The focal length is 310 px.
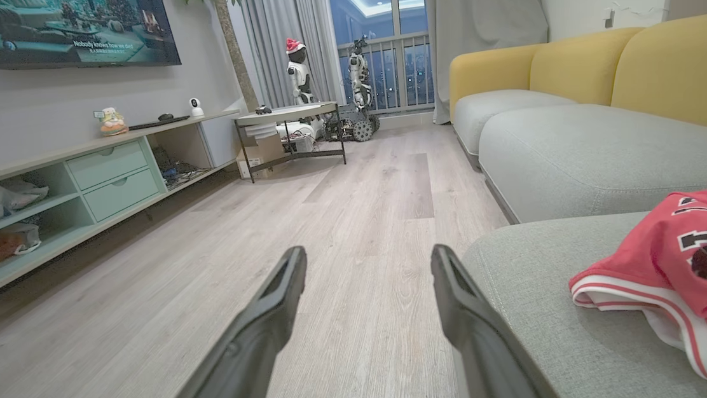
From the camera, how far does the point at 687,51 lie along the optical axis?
0.984 m

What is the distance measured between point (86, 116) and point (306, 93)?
198.4 centimetres

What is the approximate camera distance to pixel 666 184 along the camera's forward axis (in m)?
0.576

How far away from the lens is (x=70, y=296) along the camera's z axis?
125.2 cm

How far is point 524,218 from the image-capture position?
940 millimetres

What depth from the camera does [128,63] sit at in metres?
1.979

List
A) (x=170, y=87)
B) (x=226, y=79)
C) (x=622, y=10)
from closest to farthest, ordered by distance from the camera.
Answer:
(x=622, y=10) → (x=170, y=87) → (x=226, y=79)

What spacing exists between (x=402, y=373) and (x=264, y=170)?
6.632ft

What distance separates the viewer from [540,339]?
0.296 meters

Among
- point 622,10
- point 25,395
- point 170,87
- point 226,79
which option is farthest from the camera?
point 226,79

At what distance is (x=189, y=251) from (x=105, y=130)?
917 millimetres

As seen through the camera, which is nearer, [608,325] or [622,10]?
[608,325]

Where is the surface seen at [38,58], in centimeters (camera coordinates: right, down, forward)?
(-150.2, -67.0, 152.4)

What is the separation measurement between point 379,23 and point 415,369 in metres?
3.734

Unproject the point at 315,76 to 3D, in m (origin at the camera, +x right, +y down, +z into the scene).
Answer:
(-0.420, -1.373, 3.619)

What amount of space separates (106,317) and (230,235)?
56.4cm

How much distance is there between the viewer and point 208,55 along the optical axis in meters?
2.764

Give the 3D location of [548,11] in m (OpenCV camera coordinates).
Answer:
(1.737, -1.674, 2.746)

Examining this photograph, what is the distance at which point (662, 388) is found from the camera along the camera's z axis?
22.1cm

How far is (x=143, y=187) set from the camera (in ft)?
5.501

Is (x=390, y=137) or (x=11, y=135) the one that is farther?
(x=390, y=137)

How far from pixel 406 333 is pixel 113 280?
48.76 inches
